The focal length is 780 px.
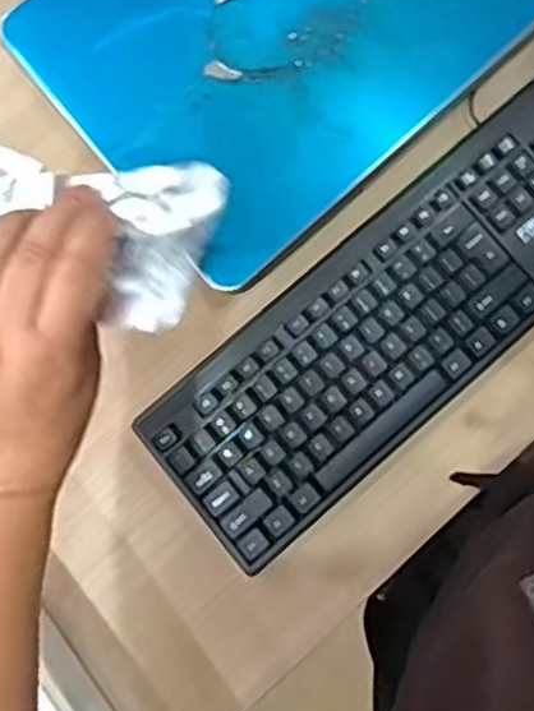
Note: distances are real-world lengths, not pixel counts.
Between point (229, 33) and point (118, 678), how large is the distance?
0.46 metres

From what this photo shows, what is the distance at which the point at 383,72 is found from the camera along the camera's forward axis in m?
0.51

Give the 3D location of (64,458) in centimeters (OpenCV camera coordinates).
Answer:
(-9.3, 4.4, 39.7)

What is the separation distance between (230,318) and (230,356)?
0.03 metres

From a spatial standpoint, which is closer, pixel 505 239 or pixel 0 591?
pixel 0 591

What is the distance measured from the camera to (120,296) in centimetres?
36.7

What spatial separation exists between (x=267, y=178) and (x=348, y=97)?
3.13 inches

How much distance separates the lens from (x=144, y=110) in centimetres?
52.0

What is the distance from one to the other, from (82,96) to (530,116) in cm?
33.0

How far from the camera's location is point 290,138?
0.52 meters

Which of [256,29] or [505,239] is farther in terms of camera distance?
[505,239]

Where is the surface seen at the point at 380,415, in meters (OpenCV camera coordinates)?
(0.083, 0.039, 0.582)

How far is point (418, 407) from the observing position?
22.89 inches

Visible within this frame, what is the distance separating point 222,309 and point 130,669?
26.1 cm

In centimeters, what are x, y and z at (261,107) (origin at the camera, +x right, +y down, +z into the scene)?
(-0.4, -16.8, 51.2)

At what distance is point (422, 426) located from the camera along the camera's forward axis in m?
0.59

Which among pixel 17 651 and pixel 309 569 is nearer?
pixel 17 651

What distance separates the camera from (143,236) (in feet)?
1.26

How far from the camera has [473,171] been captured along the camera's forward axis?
55.8 centimetres

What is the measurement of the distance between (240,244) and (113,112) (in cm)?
12.7

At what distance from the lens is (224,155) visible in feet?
1.70

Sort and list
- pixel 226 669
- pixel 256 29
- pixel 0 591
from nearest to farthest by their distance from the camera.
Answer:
1. pixel 0 591
2. pixel 256 29
3. pixel 226 669

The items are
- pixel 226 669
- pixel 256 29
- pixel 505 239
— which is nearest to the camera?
pixel 256 29
